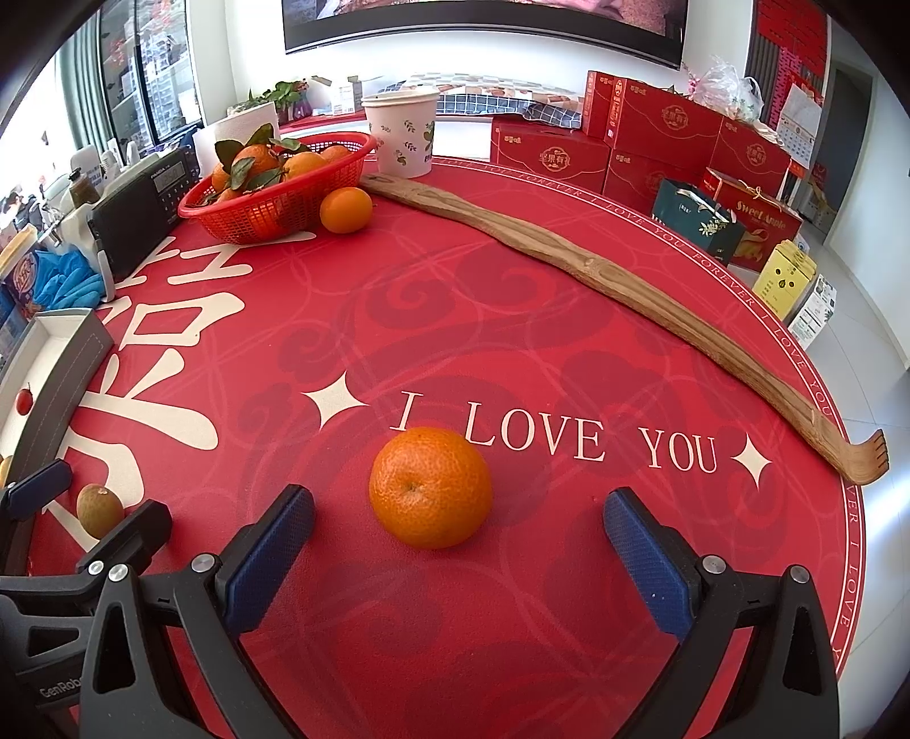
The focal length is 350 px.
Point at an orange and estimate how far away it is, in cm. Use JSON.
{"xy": [431, 491], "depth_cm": 8.4}
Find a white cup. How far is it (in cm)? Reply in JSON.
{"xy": [402, 116], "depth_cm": 22.3}
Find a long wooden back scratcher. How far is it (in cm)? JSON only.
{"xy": [507, 232], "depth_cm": 19.9}
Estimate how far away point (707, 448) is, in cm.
12.3
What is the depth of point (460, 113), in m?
1.056
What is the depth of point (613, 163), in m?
0.940
